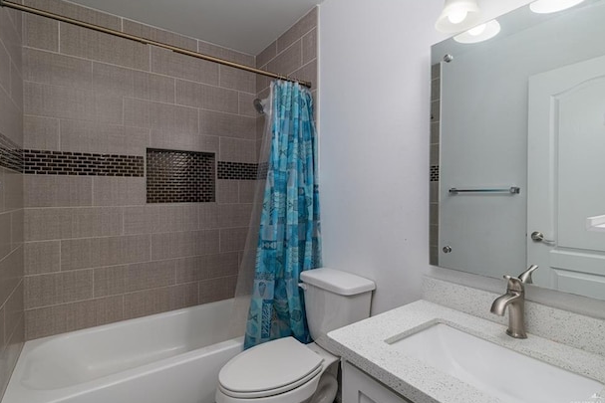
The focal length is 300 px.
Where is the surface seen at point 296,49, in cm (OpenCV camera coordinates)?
(-4, -107, 213)

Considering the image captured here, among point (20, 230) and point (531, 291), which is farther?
point (20, 230)

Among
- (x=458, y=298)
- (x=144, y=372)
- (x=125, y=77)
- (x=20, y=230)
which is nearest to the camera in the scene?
(x=458, y=298)

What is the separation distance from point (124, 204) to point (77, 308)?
0.72m

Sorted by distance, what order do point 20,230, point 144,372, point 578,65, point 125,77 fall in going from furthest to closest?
point 125,77
point 20,230
point 144,372
point 578,65

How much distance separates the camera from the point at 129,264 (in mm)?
2118

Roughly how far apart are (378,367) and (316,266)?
114 cm

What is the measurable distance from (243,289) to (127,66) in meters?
1.71

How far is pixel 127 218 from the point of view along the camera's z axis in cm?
211

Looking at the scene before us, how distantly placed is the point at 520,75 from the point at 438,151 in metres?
0.37

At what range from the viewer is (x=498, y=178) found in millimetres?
1068

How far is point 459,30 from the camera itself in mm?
1151

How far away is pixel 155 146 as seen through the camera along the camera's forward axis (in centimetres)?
220

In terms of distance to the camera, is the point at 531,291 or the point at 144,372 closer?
the point at 531,291

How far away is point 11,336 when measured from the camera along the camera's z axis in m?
1.48

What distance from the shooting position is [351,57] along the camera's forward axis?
1.69 metres

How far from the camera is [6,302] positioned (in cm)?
139

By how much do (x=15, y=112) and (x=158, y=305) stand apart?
57.1 inches

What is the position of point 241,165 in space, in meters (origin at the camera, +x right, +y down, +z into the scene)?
(-0.51, -0.30, 2.58)

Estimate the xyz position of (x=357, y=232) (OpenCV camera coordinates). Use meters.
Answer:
(0.30, 0.17, 1.66)

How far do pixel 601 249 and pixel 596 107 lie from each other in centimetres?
40

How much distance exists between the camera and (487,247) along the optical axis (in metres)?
1.09

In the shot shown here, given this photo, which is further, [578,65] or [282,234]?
[282,234]
